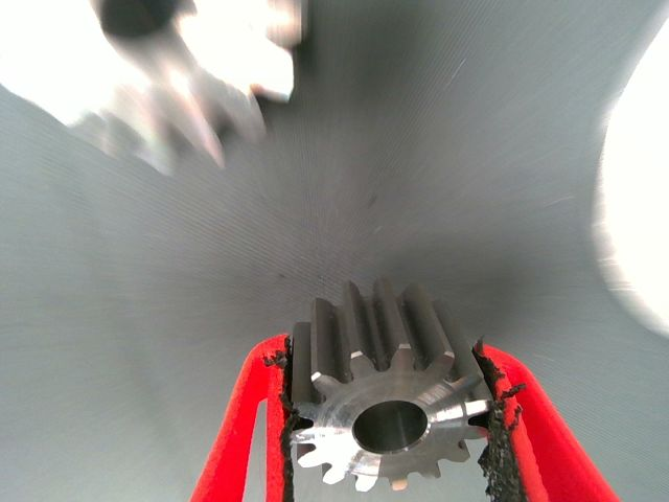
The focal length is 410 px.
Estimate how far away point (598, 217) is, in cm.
12.0
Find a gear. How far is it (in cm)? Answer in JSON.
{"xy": [389, 386], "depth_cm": 7.6}
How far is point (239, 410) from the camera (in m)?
0.072
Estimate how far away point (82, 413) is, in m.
0.151
